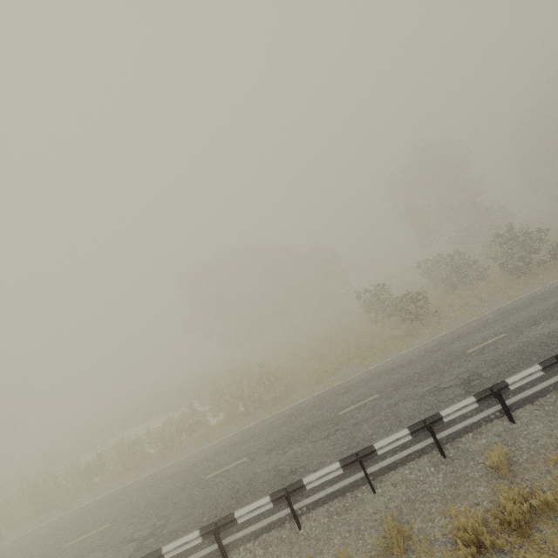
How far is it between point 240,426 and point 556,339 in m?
14.6

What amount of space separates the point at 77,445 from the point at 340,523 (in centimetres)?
3214

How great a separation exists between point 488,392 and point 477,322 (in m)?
8.41

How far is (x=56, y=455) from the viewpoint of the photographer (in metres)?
27.0

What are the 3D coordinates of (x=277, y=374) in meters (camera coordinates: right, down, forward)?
(-0.09, 6.46, 18.89)

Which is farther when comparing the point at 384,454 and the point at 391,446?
the point at 384,454

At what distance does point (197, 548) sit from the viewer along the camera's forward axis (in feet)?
25.1

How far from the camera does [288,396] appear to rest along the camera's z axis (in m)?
17.0

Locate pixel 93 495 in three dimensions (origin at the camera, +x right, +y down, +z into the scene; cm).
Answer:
(-1020, 1193, 1537)

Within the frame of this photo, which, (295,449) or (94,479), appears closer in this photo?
(295,449)

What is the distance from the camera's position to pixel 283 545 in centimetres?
673

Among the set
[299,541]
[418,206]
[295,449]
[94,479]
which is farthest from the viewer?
[418,206]

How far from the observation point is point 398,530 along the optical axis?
218 inches

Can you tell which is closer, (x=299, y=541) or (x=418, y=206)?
(x=299, y=541)

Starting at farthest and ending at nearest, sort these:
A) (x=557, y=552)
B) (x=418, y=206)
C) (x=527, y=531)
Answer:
(x=418, y=206) → (x=527, y=531) → (x=557, y=552)

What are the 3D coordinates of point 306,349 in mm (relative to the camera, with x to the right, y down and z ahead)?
(2622, 6702, 26641)

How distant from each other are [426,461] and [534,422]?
280 cm

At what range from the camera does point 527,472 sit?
579cm

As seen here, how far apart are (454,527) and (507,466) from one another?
1791mm
